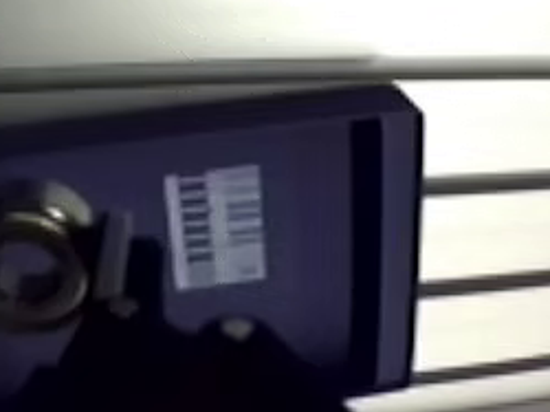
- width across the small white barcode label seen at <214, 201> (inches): 1.4
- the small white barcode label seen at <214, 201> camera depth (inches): 12.6
